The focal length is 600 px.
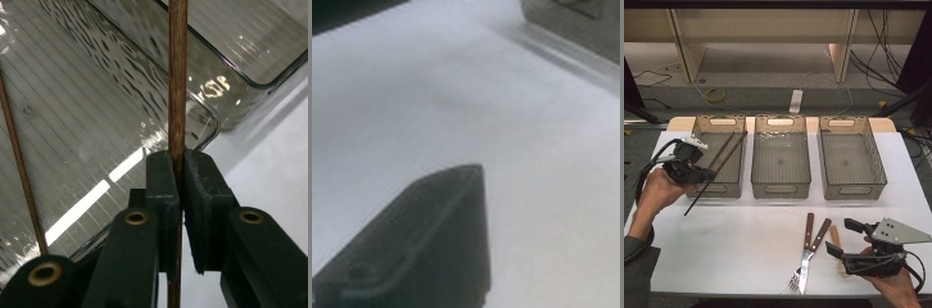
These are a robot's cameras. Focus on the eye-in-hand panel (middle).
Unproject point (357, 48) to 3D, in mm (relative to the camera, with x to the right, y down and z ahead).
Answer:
(-84, -87, 535)

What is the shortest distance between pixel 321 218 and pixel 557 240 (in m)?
0.139

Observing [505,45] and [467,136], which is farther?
[505,45]

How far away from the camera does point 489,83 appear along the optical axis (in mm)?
429

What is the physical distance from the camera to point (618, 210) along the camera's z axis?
0.288 metres

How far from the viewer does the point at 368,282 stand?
71 millimetres

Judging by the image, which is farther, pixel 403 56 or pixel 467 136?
pixel 403 56

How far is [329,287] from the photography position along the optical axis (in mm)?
72

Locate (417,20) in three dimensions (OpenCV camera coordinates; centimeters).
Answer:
(-3.8, -11.6, 55.1)

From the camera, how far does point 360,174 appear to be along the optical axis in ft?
1.257

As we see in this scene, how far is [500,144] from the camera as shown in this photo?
1.201ft

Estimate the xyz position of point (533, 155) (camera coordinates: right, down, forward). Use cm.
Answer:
(3.9, 0.1, 34.8)

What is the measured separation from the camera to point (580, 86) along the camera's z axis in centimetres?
39.2

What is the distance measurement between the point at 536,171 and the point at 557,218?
0.044m

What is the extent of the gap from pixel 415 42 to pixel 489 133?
6.60 inches

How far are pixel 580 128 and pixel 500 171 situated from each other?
0.055m

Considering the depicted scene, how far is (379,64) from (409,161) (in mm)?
143

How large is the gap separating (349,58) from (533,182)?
250 mm

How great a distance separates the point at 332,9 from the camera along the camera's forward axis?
1.386m

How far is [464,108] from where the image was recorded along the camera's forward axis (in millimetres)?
411
